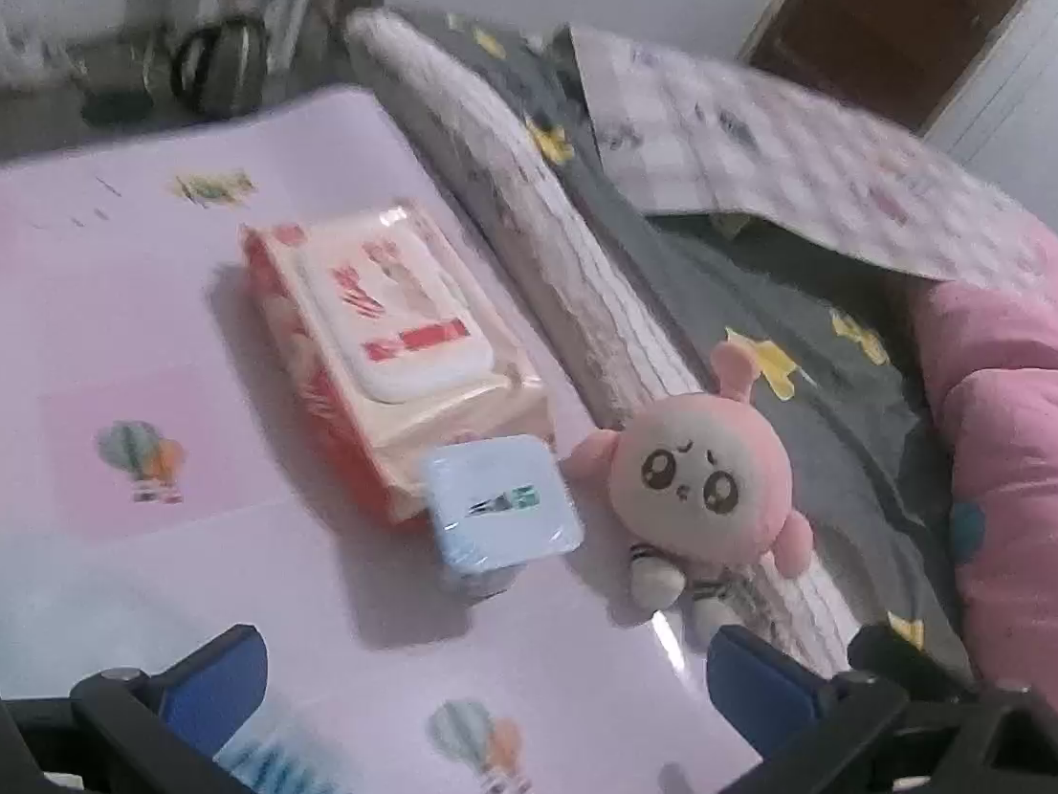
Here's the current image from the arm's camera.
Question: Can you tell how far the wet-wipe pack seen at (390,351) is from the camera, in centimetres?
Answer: 34.6 centimetres.

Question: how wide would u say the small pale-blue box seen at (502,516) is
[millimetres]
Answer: 62 millimetres.

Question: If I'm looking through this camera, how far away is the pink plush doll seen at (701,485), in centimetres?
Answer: 32.5 centimetres.

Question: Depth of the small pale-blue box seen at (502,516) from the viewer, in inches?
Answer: 12.0 inches.

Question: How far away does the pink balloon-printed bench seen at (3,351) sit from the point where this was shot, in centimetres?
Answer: 32.5 centimetres.

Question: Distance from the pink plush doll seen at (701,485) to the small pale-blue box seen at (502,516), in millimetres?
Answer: 96 millimetres.

